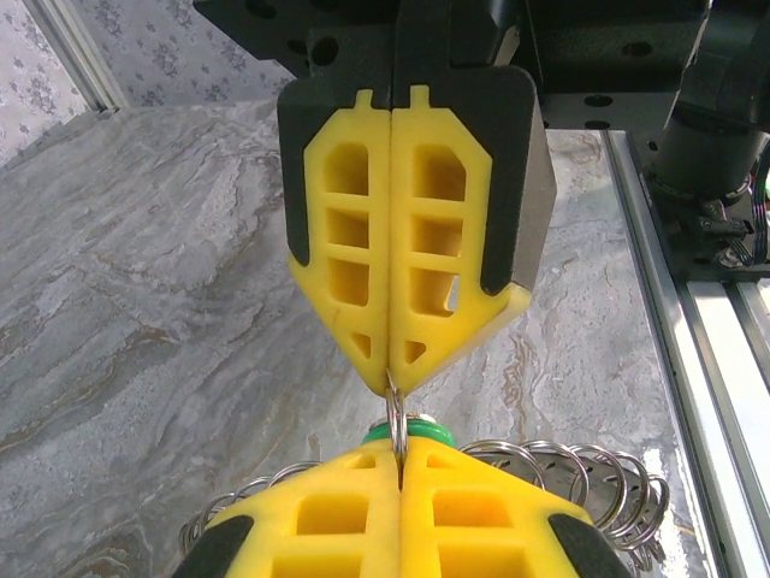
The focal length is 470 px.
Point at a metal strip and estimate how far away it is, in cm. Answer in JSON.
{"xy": [60, 23], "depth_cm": 66.8}
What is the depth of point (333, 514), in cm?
7.2
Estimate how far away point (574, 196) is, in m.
0.395
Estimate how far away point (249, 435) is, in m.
0.285
